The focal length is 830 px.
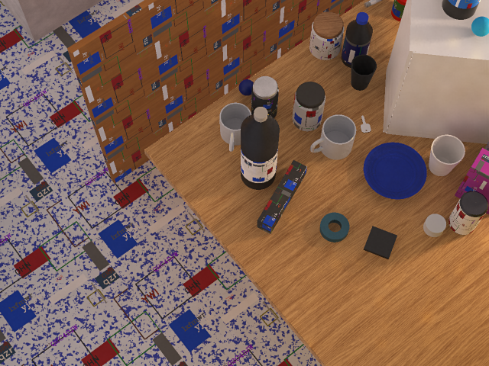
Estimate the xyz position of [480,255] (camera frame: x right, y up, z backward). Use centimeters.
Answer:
(56.5, -17.3, -199.7)

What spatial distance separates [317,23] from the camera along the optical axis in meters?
2.140

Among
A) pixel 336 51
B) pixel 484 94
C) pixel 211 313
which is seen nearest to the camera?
pixel 484 94

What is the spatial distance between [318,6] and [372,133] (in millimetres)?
826

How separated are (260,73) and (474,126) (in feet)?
1.859

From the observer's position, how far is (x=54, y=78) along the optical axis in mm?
2979

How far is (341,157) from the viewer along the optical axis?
82.44 inches

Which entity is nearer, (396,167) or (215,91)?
(396,167)

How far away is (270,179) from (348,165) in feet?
0.689

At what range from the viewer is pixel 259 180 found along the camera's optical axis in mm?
2015

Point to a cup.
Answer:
(445, 154)

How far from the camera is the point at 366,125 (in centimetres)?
213.9

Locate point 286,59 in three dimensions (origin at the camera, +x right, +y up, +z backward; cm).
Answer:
(11.3, 33.2, -222.7)

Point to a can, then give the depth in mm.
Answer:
(468,213), 1911 mm

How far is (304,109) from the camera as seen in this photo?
6.676 feet

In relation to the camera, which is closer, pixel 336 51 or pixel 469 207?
pixel 469 207

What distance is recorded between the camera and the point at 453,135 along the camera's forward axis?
6.892 feet

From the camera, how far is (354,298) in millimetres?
1951

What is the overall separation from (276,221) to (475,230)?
1.585 ft
